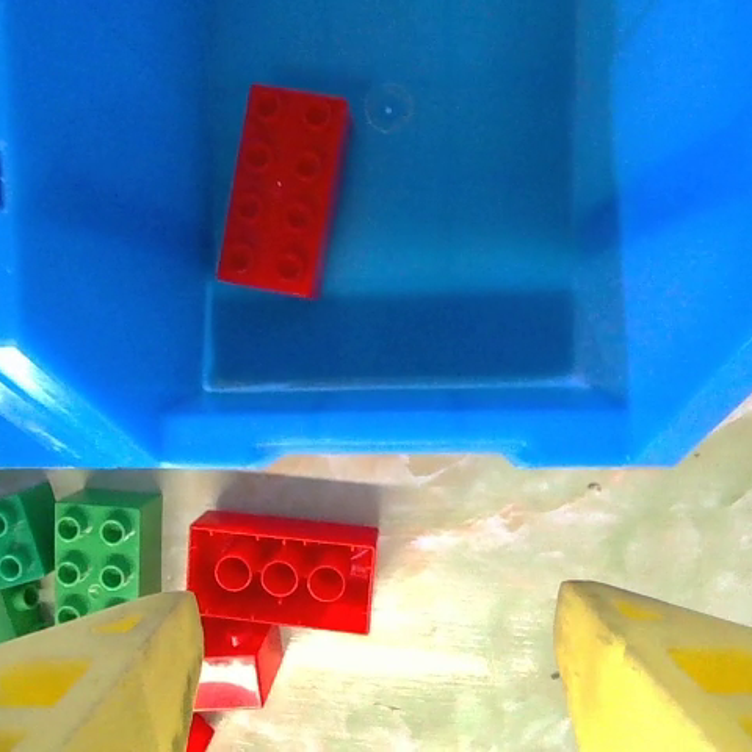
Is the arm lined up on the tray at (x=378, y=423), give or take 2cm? Yes
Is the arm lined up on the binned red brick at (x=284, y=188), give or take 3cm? No
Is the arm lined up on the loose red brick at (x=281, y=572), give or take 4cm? No
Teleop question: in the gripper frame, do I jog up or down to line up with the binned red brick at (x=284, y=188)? Up
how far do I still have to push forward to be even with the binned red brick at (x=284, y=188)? About 13.4cm
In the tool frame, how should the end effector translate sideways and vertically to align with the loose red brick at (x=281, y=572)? Left 3.1cm, down 7.7cm
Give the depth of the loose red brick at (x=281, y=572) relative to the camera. About 21.0cm
